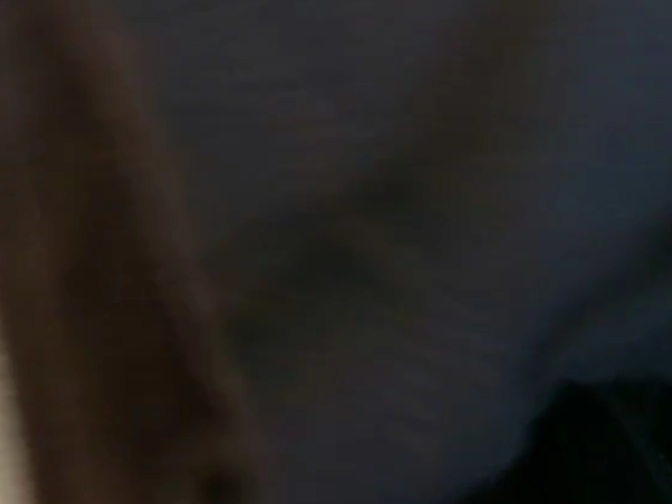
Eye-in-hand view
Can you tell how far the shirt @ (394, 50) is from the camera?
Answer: approximately 139 mm
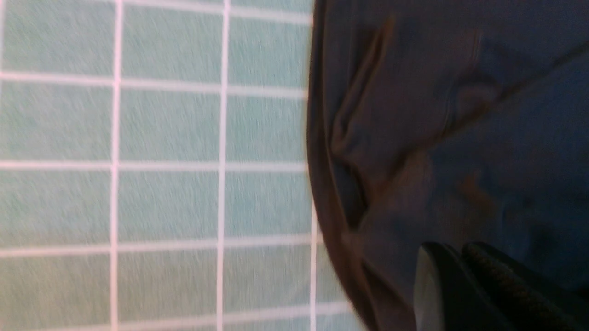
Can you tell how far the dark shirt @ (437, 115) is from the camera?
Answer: approximately 227 mm
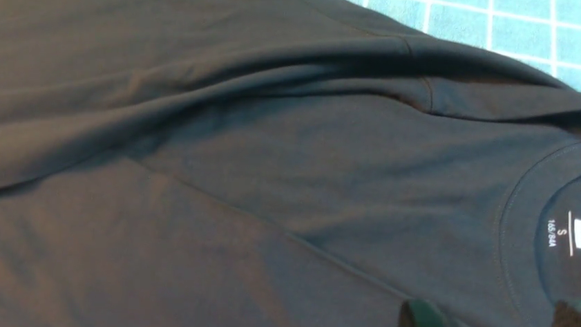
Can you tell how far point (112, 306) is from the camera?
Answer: approximately 359 mm
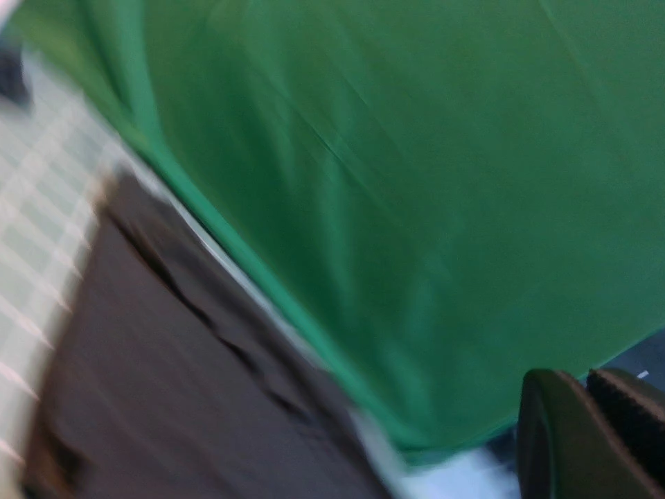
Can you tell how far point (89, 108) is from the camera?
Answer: approximately 575 mm
